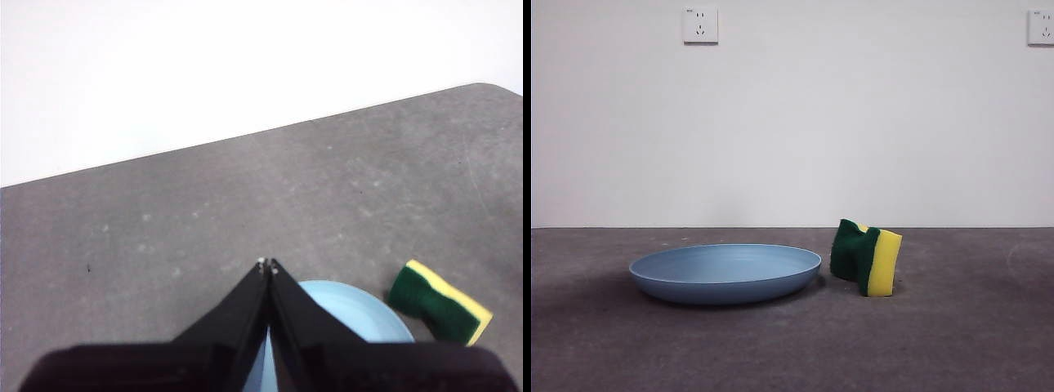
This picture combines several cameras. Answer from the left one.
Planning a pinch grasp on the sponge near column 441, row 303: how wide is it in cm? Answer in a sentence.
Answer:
My estimate is 5.9 centimetres.
